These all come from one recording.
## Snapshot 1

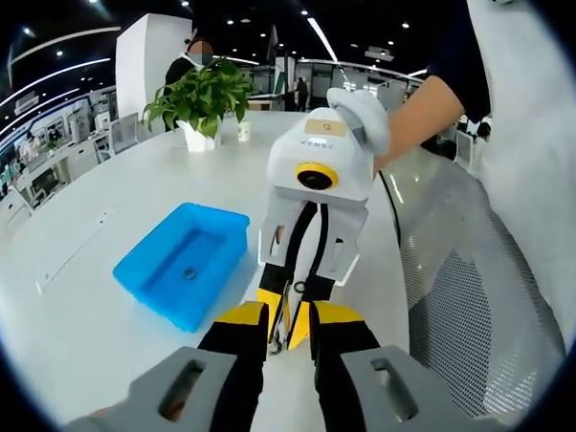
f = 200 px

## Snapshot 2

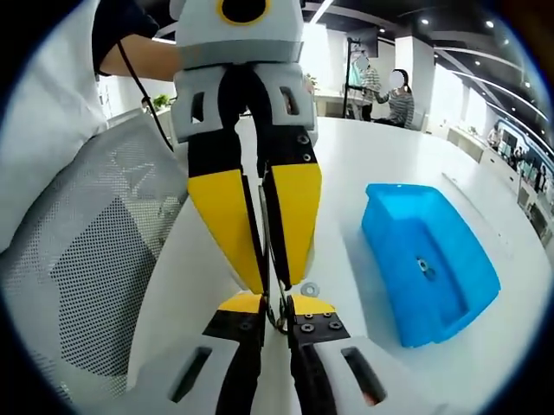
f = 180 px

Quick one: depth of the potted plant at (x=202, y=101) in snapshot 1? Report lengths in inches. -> 19.9 in
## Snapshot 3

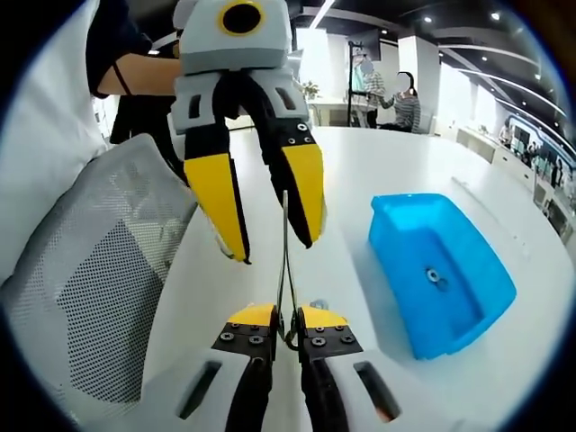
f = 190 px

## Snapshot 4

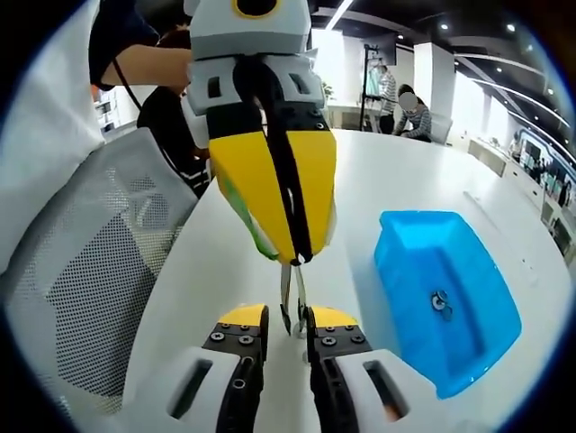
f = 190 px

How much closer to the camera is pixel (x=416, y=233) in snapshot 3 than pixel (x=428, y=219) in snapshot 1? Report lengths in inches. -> 3.2 in
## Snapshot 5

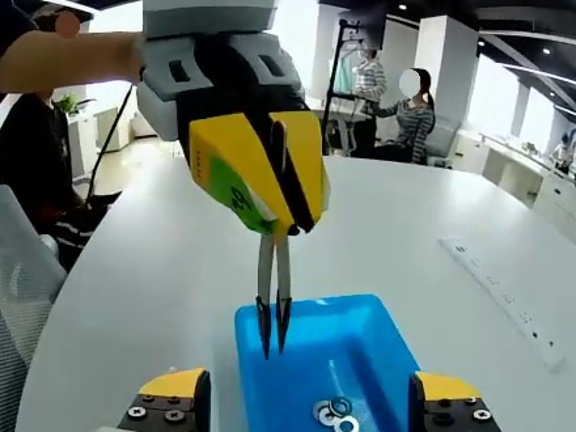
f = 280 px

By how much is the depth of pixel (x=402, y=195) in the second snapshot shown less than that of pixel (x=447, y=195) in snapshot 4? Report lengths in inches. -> 4.4 in
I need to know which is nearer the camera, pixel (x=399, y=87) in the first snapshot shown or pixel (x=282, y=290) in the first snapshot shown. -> Pixel (x=282, y=290) in the first snapshot shown
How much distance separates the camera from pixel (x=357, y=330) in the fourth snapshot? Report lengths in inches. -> 2.9 in
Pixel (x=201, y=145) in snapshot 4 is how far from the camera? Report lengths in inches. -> 3.2 in
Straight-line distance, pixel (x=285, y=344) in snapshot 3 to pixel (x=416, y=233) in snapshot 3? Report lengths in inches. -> 8.0 in
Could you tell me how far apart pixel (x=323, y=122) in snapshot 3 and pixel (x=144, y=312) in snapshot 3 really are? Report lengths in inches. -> 125.1 in
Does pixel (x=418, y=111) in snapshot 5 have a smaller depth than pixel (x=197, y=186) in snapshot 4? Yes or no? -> No
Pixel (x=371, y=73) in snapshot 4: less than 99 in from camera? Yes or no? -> Yes
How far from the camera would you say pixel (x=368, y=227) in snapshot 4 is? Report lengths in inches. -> 8.9 in
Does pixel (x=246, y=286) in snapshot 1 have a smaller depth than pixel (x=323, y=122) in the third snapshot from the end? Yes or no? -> Yes
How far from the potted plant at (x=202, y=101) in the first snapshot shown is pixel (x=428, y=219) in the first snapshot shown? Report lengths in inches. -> 25.6 in
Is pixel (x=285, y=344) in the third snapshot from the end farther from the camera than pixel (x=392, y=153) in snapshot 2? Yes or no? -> No
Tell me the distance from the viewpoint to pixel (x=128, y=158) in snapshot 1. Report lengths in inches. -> 26.6 in
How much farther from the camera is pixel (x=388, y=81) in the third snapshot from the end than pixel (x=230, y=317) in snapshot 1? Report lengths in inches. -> 105.5 in
